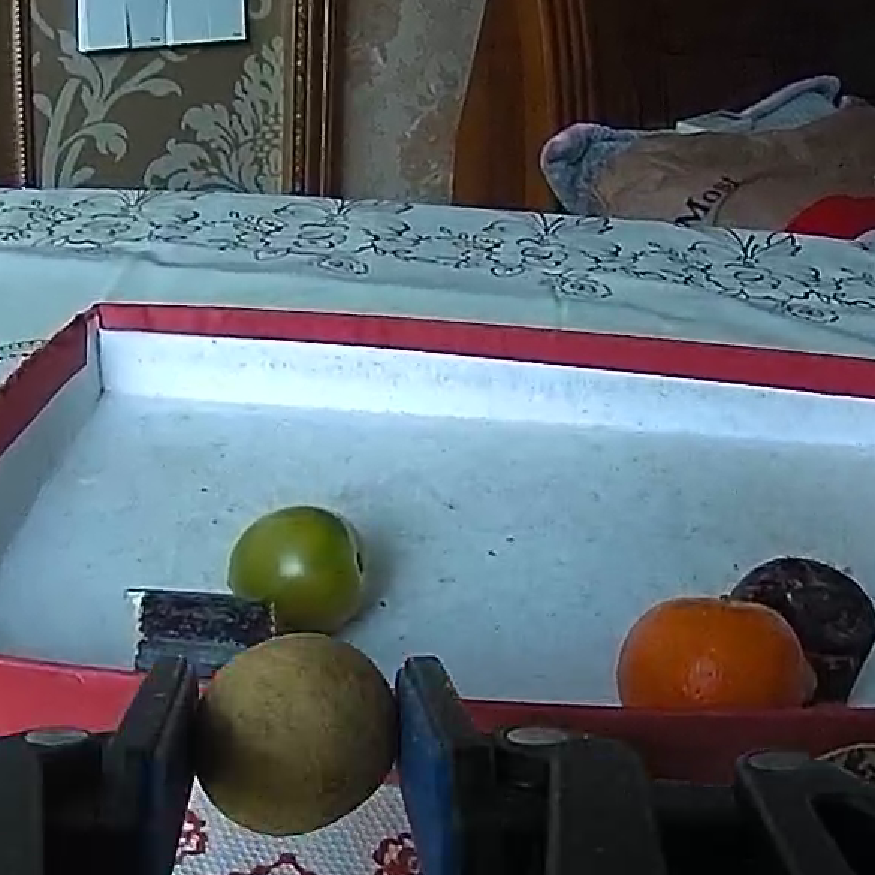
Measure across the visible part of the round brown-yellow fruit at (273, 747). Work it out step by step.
Actual size: about 2.7 cm
Endpoints: (208, 795), (379, 671)
Size in the image = sqrt((379 - 208)^2 + (795 - 671)^2) = 211 px
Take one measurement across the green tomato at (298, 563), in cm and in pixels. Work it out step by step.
Actual size: about 3.4 cm
Endpoints: (249, 526), (358, 610)
Size in the image = sqrt((358 - 249)^2 + (610 - 526)^2) = 138 px
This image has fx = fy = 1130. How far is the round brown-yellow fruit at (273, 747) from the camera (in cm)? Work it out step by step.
Depth = focal length * actual size / size in the image = 1130 * 2.7 / 211 = 14.5 cm
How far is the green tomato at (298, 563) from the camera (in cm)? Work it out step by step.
Depth = focal length * actual size / size in the image = 1130 * 3.4 / 138 = 27.8 cm
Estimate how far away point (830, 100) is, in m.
1.560
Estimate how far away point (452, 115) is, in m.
1.305
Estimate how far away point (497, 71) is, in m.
1.239
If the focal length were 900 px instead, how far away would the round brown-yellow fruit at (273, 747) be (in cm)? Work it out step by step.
Depth = focal length * actual size / size in the image = 900 * 2.7 / 211 = 11.5 cm
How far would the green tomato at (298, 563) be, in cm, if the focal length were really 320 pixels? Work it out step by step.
Depth = focal length * actual size / size in the image = 320 * 3.4 / 138 = 7.9 cm
